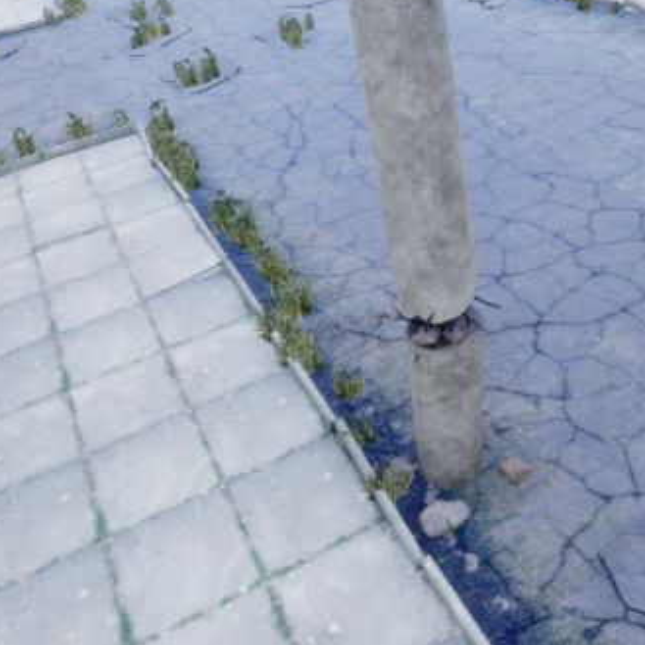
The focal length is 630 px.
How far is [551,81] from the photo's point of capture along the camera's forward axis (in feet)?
33.5

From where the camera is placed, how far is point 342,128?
10132mm

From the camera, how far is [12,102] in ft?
44.6

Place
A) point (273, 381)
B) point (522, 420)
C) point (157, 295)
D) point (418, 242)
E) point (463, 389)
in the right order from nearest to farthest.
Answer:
point (418, 242)
point (463, 389)
point (522, 420)
point (273, 381)
point (157, 295)

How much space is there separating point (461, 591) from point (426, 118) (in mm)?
2931

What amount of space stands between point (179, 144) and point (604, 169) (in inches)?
239

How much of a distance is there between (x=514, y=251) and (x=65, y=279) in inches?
210

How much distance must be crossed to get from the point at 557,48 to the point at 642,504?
9.34 m

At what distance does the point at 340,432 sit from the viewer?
201 inches

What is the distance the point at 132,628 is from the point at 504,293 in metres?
4.55

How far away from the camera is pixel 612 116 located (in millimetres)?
8973

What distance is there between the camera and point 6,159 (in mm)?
10925

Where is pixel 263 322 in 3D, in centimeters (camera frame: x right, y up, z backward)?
(-55, -5, -621)

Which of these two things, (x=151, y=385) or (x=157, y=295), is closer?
(x=151, y=385)

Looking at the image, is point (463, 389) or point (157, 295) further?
point (157, 295)

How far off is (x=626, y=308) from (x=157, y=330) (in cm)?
476

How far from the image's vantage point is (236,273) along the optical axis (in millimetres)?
7220

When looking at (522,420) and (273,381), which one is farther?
(273,381)

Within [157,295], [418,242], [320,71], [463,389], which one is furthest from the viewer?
[320,71]

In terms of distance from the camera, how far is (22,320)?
7.47 metres

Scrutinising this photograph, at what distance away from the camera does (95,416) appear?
236 inches

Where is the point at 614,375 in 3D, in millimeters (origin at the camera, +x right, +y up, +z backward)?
(2531, -479, -5246)

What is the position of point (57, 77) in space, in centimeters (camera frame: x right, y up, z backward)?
(-547, 496, -1443)
